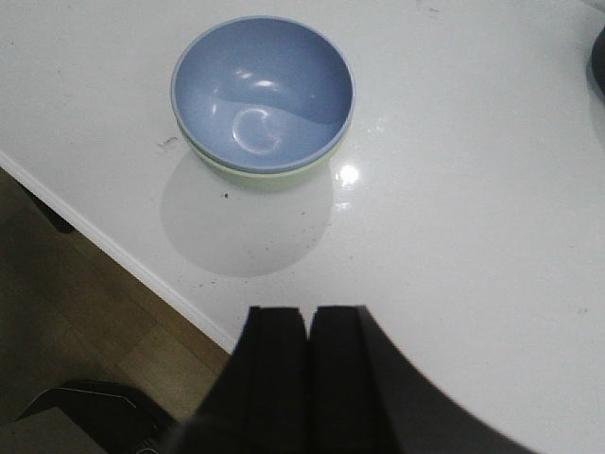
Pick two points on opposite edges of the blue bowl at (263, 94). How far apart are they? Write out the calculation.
Physical size ≈ 13.2 cm
Edges: (171, 96), (353, 96)
Size in pixels = 353 − 171 = 182 px
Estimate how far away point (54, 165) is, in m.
0.391
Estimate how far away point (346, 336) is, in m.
0.102
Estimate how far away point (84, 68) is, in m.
0.439
